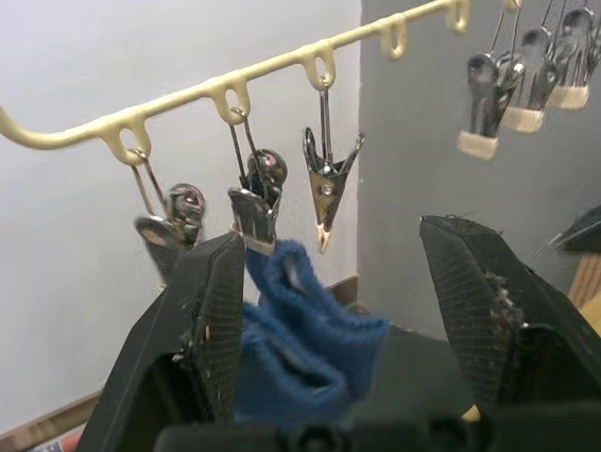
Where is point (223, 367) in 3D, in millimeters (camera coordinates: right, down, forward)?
(-14, 26, 78)

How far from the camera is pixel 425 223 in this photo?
10.7 cm

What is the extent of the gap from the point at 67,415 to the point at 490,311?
1.093 meters

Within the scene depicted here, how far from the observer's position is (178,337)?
0.221 feet

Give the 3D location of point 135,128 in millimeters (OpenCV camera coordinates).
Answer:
(-56, -33, 140)

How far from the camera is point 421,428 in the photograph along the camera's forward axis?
0.055 metres

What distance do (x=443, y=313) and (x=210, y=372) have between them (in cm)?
5.6

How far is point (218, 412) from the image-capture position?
0.239 feet

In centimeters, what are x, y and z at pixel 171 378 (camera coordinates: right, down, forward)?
(-2.0, 2.4, 6.7)

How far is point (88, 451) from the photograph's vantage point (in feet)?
0.193

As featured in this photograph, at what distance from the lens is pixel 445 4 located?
0.201 metres

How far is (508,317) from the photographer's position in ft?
0.219

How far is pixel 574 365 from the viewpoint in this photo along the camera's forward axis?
2.45 inches

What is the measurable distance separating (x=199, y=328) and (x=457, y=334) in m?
0.053

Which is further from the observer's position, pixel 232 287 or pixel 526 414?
pixel 232 287

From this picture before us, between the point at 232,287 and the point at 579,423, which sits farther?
the point at 232,287

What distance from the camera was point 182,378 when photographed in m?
0.067

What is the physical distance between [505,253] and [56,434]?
3.711 ft

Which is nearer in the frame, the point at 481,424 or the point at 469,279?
the point at 481,424
